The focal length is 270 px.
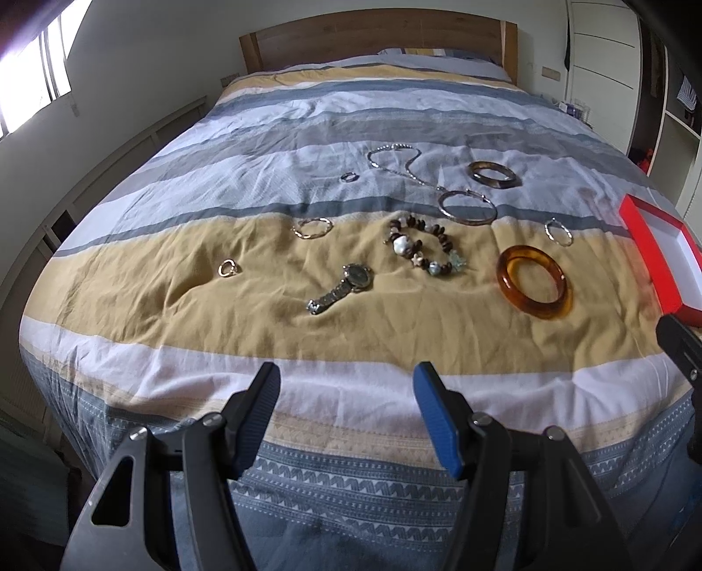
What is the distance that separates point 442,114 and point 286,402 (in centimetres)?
65.1

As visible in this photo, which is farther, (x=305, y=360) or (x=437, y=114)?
(x=437, y=114)

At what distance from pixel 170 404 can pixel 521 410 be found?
0.817 ft

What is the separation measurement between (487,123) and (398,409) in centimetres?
61.2

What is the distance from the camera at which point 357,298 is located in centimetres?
20.2

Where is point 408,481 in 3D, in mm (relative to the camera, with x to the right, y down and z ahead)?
(33, 100, 118)

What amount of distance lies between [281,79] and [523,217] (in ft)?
4.798

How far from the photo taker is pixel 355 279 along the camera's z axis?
0.719 ft

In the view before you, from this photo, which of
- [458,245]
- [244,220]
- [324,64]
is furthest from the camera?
[324,64]

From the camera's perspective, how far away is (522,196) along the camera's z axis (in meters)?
0.277

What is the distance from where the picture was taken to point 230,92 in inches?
42.54

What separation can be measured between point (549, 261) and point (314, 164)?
329 millimetres

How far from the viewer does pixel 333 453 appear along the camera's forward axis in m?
0.131

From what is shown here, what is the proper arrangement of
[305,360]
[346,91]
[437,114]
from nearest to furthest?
[305,360], [437,114], [346,91]

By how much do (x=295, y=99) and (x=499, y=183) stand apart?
2.844 ft

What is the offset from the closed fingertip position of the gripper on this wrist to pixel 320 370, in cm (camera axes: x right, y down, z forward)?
(-1.7, 1.3, 3.9)

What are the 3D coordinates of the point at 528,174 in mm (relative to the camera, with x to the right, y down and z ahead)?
(275, -185, 312)

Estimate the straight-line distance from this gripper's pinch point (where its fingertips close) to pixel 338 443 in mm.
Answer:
49

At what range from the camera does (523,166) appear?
32.6 centimetres

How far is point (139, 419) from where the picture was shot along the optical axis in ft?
0.515

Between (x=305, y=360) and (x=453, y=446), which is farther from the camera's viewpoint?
(x=305, y=360)

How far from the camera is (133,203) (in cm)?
41.9

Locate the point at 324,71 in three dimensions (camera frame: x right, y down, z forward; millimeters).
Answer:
(-125, -1180, 1051)

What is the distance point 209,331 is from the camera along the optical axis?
7.82 inches

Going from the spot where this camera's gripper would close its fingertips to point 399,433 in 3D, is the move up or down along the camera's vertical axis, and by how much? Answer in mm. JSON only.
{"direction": "down", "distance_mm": 44}

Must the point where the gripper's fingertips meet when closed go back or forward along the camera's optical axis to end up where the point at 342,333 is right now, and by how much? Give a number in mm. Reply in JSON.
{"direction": "forward", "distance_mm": 55}
